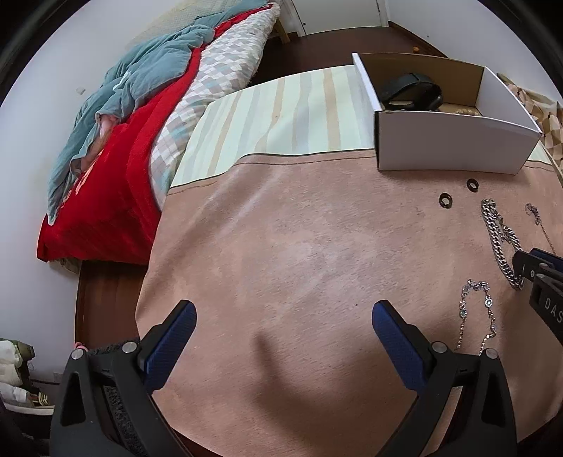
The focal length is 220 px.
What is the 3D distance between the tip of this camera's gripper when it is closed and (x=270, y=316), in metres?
0.048

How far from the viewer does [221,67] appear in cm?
40.2

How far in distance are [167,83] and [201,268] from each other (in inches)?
21.01

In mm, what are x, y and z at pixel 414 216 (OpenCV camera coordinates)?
(109, -19, 156)

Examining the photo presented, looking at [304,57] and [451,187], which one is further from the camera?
[304,57]

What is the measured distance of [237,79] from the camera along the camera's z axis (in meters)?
0.401

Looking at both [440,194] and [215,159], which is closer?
[440,194]

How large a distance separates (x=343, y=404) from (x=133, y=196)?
39.1cm

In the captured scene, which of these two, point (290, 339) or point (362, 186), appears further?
point (362, 186)

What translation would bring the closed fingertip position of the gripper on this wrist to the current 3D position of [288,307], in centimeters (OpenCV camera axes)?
(0.4, 2.0, 3.5)

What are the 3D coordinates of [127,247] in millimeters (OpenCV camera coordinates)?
(-393, 22, 441)

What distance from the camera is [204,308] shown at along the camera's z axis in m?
0.190

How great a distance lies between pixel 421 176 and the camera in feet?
0.538

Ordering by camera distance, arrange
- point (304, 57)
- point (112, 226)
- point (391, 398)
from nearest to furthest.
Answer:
1. point (391, 398)
2. point (112, 226)
3. point (304, 57)

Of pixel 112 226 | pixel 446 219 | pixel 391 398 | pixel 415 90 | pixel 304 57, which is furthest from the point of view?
pixel 304 57

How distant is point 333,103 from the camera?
0.231 meters

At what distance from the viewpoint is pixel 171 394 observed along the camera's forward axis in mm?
165

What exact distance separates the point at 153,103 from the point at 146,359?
51.4 centimetres

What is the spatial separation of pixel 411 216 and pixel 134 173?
0.371m

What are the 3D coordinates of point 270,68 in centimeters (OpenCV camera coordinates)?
(-9.3, -127.5, 124.1)

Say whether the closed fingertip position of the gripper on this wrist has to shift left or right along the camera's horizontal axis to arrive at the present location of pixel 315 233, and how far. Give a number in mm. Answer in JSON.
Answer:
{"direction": "right", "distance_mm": 27}

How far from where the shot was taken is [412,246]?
0.487 feet

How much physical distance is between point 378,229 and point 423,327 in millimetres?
87

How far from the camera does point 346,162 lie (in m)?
0.195

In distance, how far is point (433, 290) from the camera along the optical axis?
131 mm

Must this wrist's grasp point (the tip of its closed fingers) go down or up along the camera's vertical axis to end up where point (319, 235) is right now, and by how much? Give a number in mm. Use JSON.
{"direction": "up", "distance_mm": 37}

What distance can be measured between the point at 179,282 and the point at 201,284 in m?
0.031
